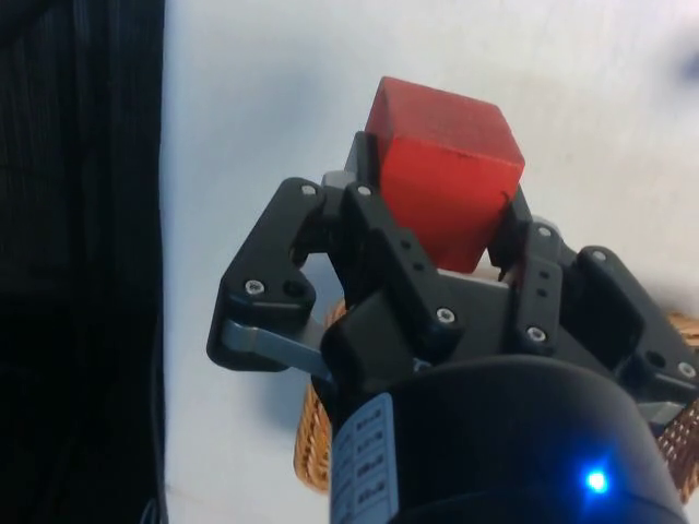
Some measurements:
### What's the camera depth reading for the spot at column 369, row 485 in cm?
11cm

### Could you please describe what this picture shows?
A black robotic gripper holds a red block above a white surface, with a woven basket partly visible behind it and a dark area on the left.

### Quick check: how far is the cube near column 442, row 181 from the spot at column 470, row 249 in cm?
3cm

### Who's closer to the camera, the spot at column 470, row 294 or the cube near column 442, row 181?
the spot at column 470, row 294

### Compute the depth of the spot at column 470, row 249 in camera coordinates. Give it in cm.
22cm

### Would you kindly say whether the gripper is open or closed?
Closed around an object

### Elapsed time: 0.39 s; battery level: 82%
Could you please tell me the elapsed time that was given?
The elapsed time given is 0.39 s.

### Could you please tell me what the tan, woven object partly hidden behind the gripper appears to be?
A wicker basket

